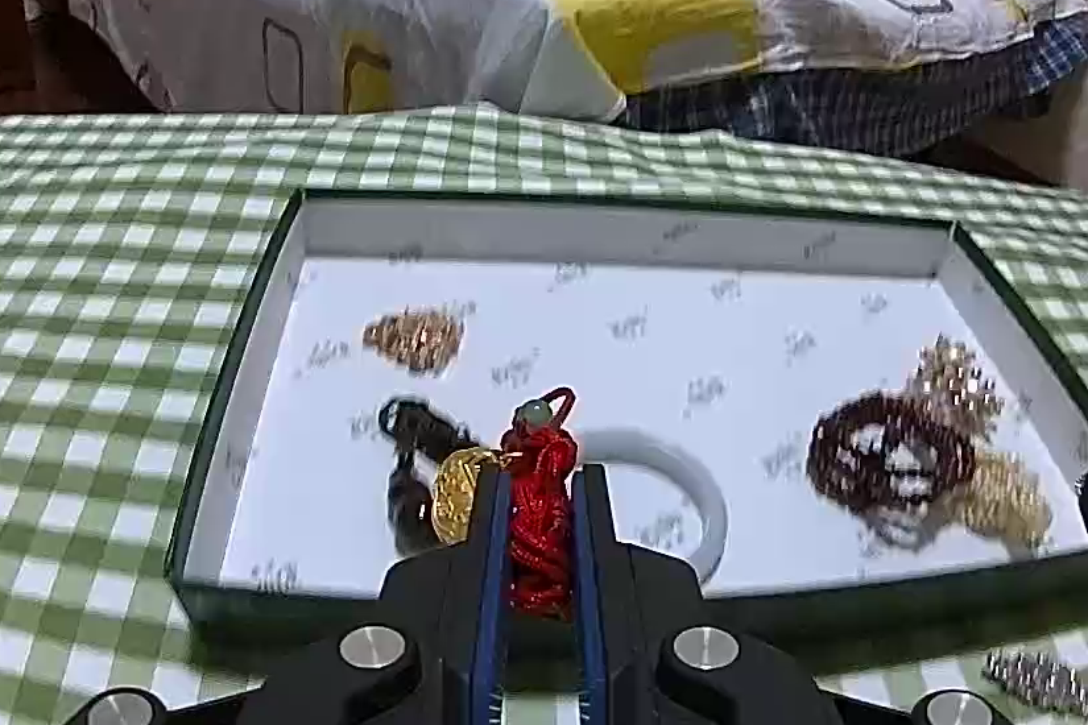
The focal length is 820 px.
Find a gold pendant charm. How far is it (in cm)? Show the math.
Pixel: (421, 340)
Edges: (363, 342), (460, 342)
Apparent size = 460 - 363 = 97 px
Real size ≈ 4.0 cm
Depth = focal length × real size / apparent size = 820 × 4.0 / 97 = 33.8 cm
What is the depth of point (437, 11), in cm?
61.8
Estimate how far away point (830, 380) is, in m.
0.328
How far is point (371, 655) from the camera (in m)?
0.076
